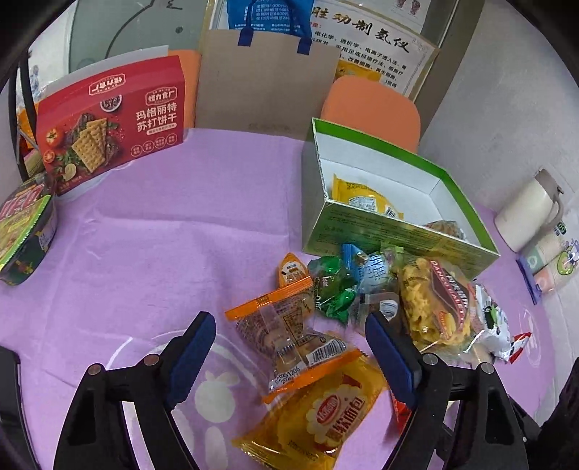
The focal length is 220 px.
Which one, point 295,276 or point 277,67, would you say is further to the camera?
point 277,67

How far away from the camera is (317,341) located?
12.6cm

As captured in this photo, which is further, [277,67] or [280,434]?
[277,67]

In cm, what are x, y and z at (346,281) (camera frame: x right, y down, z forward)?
(4.3, 2.2, 16.9)

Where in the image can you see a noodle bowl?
[25,231]

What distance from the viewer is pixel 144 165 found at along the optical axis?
24.5 centimetres

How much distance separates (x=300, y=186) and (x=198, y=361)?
0.245 metres

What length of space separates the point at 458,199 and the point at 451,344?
295 mm

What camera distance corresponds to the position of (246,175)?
0.890 ft

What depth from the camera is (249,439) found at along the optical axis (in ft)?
0.347

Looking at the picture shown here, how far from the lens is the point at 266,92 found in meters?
0.549

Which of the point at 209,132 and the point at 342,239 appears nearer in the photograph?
the point at 342,239

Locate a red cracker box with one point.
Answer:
(112, 123)

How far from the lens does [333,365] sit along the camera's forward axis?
0.398 ft

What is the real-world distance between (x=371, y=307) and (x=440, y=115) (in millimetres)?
1099

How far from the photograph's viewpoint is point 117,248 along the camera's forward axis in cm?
16.7

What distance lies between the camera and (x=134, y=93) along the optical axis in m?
0.176

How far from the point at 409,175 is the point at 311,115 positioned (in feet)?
1.463

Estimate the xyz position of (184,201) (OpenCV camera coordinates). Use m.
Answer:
(-0.117, -0.058, 0.222)

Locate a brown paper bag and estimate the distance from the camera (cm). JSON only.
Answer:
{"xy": [267, 86], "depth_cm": 53.7}

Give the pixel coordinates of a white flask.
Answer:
(524, 213)

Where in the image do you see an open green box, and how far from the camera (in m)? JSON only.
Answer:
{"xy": [405, 235], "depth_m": 0.188}

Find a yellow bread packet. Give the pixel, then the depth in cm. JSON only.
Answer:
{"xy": [325, 408], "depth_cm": 10.3}
